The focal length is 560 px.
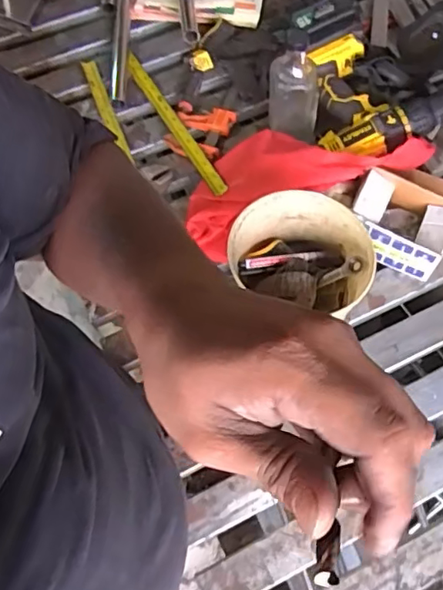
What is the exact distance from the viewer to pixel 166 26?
0.931m

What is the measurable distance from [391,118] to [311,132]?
11.3cm

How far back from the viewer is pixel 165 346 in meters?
0.248

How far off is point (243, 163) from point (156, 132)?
18.7 centimetres

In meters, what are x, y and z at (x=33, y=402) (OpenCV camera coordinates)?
(-0.105, 0.062, 0.327)

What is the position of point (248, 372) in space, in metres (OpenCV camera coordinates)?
(0.012, 0.030, 0.211)

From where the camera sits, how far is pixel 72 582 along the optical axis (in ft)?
1.124

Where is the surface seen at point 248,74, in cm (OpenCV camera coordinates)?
(4.7, -33.5, 86.2)

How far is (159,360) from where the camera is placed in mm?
249

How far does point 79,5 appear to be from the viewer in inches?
38.70

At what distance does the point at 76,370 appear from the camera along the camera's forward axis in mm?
446

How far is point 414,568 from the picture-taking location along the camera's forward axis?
59.1cm

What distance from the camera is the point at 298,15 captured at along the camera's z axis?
2.749ft

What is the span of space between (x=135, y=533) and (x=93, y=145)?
27.5 centimetres

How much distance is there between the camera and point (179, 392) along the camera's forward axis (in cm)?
23.4
